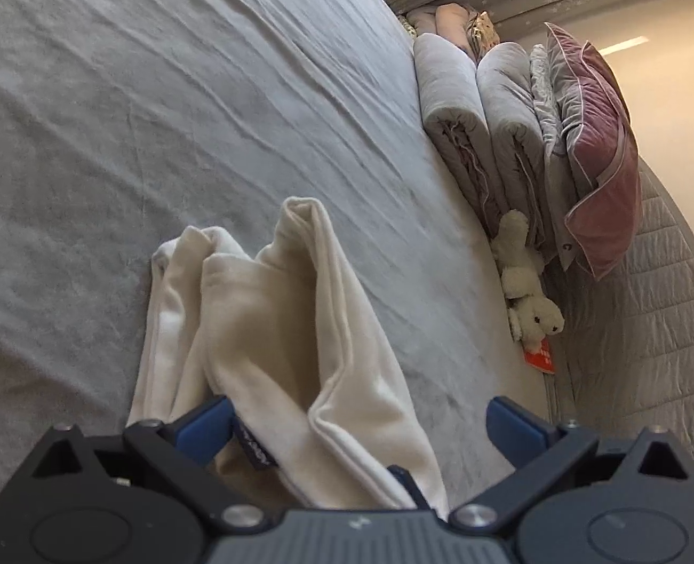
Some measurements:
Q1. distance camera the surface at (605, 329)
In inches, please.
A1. approximately 39 in

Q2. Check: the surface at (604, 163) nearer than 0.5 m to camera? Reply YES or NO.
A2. NO

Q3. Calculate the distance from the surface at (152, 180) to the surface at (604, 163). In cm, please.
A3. approximately 83 cm

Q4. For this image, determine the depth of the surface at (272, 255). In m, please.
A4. approximately 0.19 m

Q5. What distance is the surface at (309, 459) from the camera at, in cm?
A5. approximately 14 cm

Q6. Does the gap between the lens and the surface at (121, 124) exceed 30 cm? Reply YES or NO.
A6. NO

